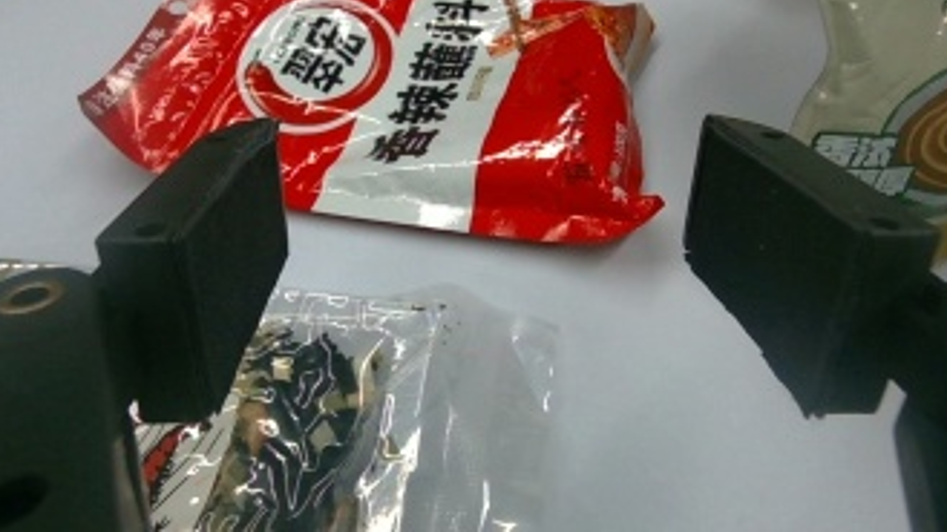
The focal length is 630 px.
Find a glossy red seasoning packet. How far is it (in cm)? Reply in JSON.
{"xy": [387, 87], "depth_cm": 27.0}
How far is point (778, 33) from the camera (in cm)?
29.9
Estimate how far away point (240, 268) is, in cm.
8.8
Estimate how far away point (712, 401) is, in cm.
17.9
